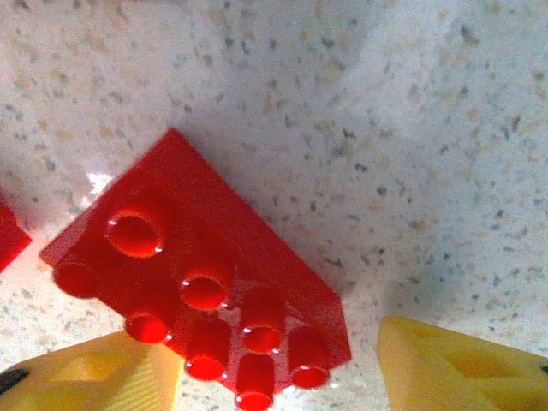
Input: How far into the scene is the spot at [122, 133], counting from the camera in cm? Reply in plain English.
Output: About 7.1 cm.
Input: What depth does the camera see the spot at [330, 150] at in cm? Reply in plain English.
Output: 7.2 cm.
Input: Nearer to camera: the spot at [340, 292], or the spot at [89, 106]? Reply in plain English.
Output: The spot at [89, 106] is closer.
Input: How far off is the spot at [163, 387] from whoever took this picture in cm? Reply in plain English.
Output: The spot at [163, 387] sits about 7.9 cm away.
